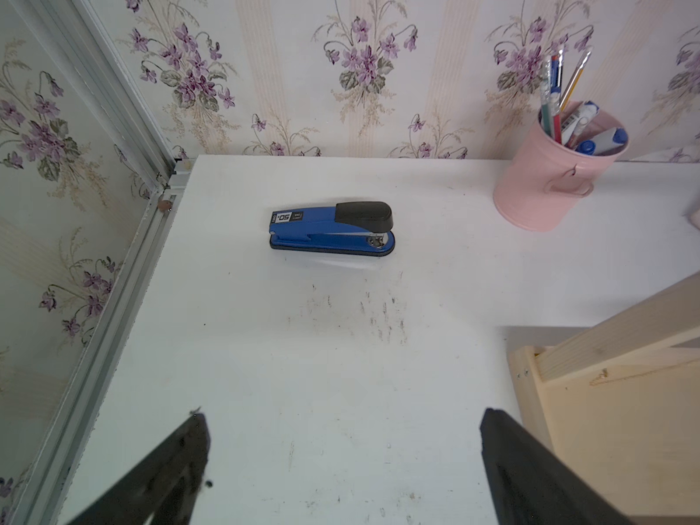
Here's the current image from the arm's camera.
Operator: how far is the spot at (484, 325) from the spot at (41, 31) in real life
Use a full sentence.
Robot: The straight-line distance between the spot at (41, 31) and the spot at (484, 325) is 53.7 centimeters.
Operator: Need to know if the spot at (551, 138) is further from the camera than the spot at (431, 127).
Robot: No.
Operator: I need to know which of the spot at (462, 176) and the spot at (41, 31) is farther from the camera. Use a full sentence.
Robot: Of the pair the spot at (462, 176) and the spot at (41, 31), the one farther out is the spot at (462, 176).
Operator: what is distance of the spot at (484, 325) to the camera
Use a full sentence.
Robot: Seen from the camera, the spot at (484, 325) lies at a depth of 32.2 centimeters.
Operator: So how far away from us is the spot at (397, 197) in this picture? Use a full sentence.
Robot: The spot at (397, 197) sits 41.4 centimeters from the camera.
